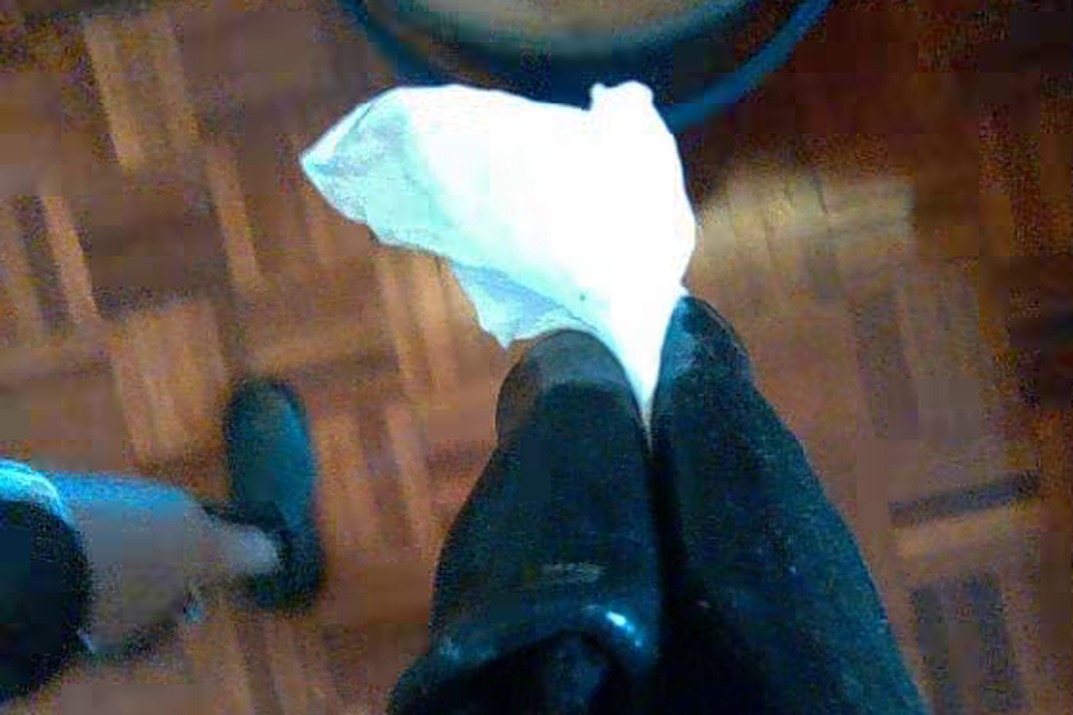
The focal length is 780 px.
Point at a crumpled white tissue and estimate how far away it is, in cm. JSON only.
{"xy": [515, 211], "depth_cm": 8.1}
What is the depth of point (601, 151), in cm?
8.3
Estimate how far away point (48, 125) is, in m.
0.643
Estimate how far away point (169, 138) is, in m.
0.633
